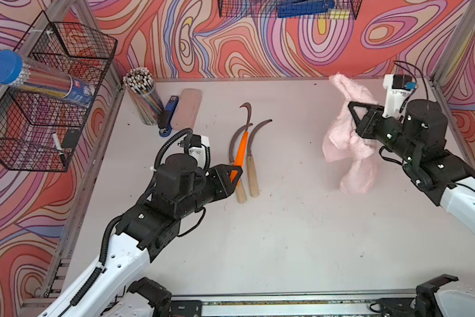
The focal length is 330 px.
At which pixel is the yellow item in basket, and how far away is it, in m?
(335, 15), 0.860 m
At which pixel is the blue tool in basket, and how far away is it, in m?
(321, 3), 0.875 m
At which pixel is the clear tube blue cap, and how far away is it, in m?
(7, 67), 0.635 m
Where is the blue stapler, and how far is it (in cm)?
(172, 101), 111.7 cm
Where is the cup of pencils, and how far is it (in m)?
(139, 83), 0.966 m
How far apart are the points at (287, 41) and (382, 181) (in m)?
0.56
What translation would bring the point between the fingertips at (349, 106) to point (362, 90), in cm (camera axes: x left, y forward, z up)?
-2.4, -1.6, 3.5
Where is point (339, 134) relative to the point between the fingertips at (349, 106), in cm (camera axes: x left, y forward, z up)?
3.1, -3.0, -6.4
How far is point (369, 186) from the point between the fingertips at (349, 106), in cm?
20.2
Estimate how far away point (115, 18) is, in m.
1.07
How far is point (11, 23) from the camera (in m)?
0.75
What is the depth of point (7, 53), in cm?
63.3
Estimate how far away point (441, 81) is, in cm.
125.2
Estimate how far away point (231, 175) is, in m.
0.75
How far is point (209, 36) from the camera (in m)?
1.13
